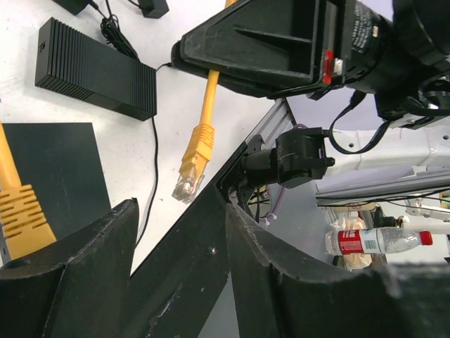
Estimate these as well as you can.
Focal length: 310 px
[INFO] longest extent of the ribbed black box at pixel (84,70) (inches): 5.5
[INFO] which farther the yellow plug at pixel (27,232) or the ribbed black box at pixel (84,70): ribbed black box
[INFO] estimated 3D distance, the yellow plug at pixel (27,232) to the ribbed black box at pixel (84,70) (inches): 9.7
